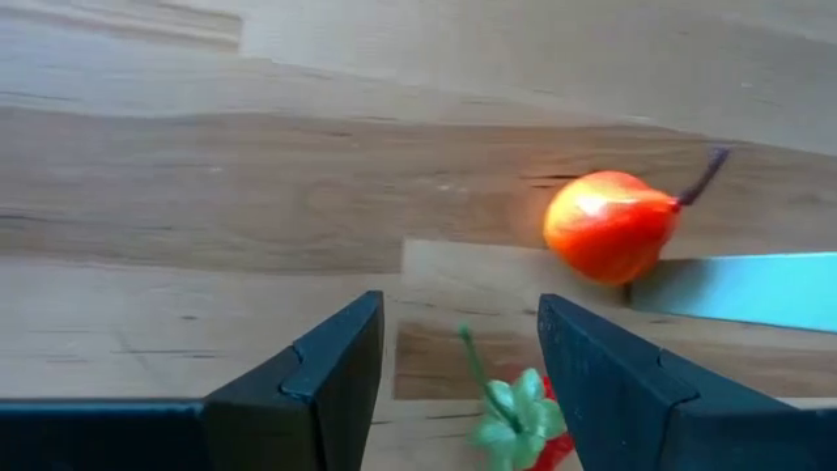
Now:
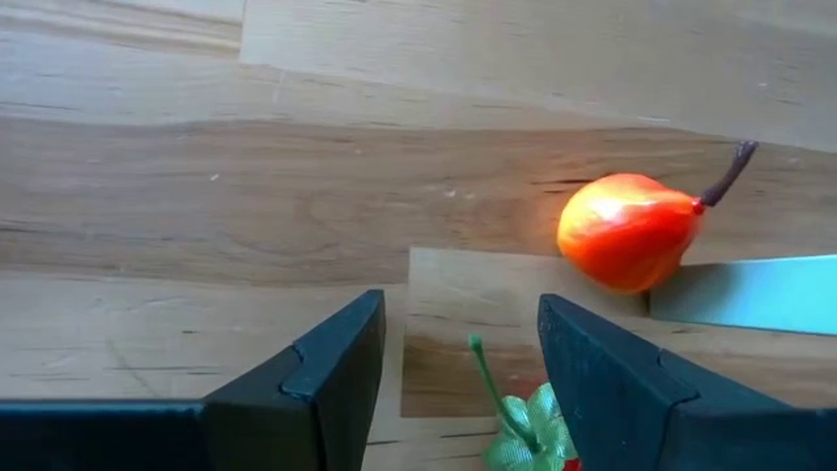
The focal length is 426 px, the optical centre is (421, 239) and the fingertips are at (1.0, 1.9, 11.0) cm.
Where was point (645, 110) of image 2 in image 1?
[632, 109]
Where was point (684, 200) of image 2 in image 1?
[663, 199]
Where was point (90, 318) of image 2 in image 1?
[95, 304]
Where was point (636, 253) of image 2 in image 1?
[618, 247]
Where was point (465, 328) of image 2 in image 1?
[454, 316]
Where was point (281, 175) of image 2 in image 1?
[280, 168]
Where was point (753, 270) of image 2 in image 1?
[728, 265]
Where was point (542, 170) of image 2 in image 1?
[531, 166]
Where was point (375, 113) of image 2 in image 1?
[372, 107]
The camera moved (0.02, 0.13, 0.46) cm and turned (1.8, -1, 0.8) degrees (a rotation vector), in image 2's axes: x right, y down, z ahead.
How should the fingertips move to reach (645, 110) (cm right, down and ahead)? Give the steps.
In image 1: (632, 109)
Lens distortion: small
With the camera's turn undone = (632, 109) rotated by (-1.8, 1, -0.8) degrees = (638, 119)
Disparity in y = 119 − 110 = 9 px, too small to triangulate
Depth by eye ≈ 13.0 cm
Right of the camera = (x − centre x) × depth / focal length = (645 − 421) × 13.0 / 426 = 6.8 cm
Down from the camera = (y − centre y) × depth / focal length = (110 − 239) × 13.0 / 426 = -3.9 cm
Offset = (right, down, depth) − fingertips = (6.8, -3.9, 13.0) − (1.0, 1.9, 11.0) = (5.8, -5.8, 2.0) cm
Is that point where the fingertips would close? no
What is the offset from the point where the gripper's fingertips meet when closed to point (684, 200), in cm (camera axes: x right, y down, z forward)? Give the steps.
In image 1: (663, 199)
Lens distortion: small
With the camera's turn undone = (663, 199) rotated by (-1.8, 1, -0.8) degrees = (672, 209)
Disparity in x = 672 − 684 = -12 px
Pixels from centre = 672 − 421 = 251 px
Depth = (focal length × move right − pixels from centre × move ahead) / disparity = (426 × 0.02 − 251 × 0.46) / (-12) = (8.52 − 115.46) / (-12) = -106.94 / (-12) = 8.9 cm
Right of the camera = (x − centre x) × depth / focal length = (684 − 421) × 8.9 / 426 = 5.5 cm
Down from the camera = (y − centre y) × depth / focal length = (200 − 239) × 8.9 / 426 = -0.8 cm
Offset = (right, down, depth) − fingertips = (5.5, -0.8, 8.9) − (1.0, 1.9, 11.0) = (4.5, -2.7, -2.1) cm
Is that point where the fingertips would close? no
